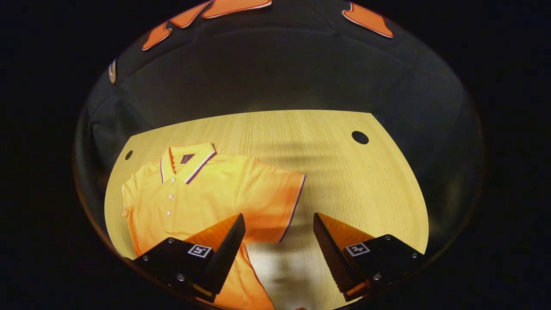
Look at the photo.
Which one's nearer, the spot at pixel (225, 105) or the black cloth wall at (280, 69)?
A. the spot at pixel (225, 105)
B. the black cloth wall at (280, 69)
B
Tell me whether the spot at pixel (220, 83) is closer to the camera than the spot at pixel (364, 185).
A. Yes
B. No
B
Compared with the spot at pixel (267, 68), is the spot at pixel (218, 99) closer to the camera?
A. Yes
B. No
B
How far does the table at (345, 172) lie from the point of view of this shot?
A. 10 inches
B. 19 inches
A
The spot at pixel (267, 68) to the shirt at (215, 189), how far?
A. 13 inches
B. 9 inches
A
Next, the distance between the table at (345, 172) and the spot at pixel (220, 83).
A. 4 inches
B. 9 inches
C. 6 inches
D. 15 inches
D
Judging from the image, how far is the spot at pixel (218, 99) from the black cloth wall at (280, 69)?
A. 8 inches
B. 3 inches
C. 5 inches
A
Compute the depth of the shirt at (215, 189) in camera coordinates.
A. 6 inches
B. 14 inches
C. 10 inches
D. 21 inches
C
